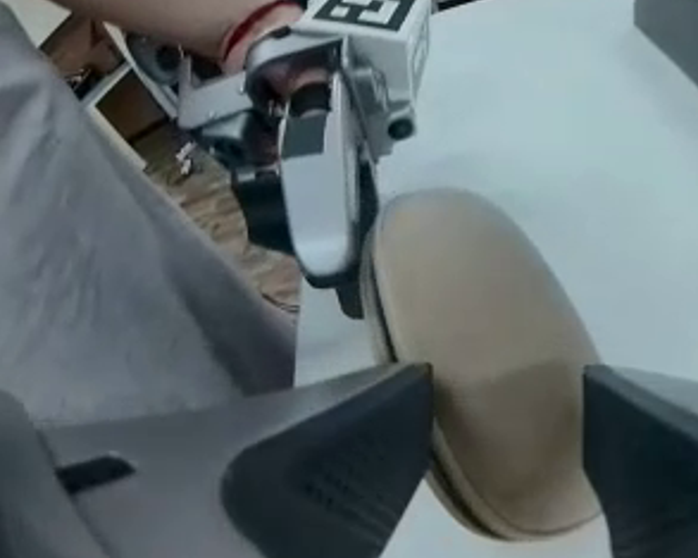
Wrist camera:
Input: Judging from the image, how far is the spot at pixel (684, 48) from the spot at pixel (694, 313) (m)?
Output: about 0.244m
Input: Compute the depth of the spot at pixel (294, 196) in camera coordinates. (Unit: m)
Output: about 0.139m
Input: Which lies at a shorter distance from the camera: the spot at pixel (194, 208) or the spot at pixel (694, 313)?
Output: the spot at pixel (694, 313)
Input: Give the depth of the spot at pixel (332, 277) relative to the camera. (Unit: m)
Output: about 0.134m
